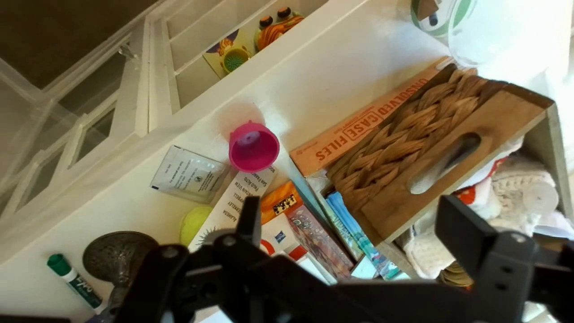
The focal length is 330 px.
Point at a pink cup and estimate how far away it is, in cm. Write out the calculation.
Location: (254, 150)
Edges: (254, 122), (254, 172)
Apparent size = 172 − 122 = 50 px
True size ≈ 5.9 cm
Depth = focal length × true size ÷ apparent size = 330 × 5.9 ÷ 50 = 38.9 cm
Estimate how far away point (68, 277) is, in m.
0.41
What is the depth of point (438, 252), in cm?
36.1
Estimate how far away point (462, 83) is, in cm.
33.6
